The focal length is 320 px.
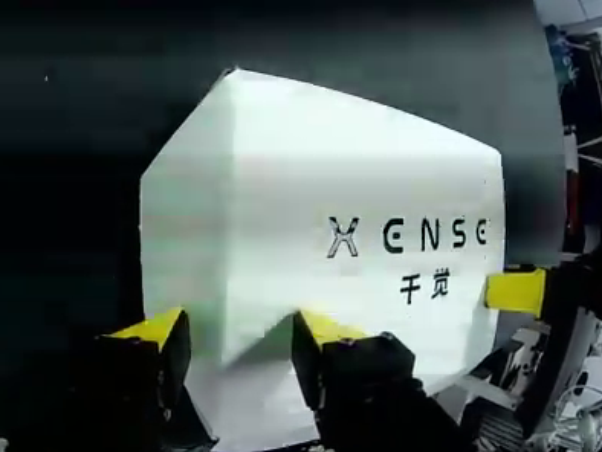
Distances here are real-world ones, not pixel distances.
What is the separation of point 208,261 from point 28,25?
13.6cm

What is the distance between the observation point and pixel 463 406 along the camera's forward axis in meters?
1.294

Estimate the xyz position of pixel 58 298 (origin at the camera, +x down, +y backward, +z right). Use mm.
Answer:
(34, -106, -100)

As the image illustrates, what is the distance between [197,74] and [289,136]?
2.48 inches

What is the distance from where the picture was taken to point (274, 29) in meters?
0.147

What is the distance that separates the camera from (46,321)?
10.3 centimetres

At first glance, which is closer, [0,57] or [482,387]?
[0,57]

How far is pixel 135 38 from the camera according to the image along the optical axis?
11.3 cm

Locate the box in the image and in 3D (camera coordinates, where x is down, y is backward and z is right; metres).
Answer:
(317,188), at (-0.013, -0.111, 0.006)

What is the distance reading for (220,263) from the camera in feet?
0.323

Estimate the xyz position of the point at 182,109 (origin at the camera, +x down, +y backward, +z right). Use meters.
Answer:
(-0.051, -0.128, -0.051)

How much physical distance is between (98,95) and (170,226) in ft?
0.224

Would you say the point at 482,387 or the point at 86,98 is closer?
the point at 86,98

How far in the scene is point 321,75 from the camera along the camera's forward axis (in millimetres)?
163

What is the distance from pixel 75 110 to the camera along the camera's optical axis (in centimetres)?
10.4

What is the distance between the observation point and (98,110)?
0.109 m

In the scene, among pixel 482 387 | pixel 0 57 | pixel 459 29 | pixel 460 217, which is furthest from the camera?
pixel 482 387

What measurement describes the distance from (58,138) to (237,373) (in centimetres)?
11.7
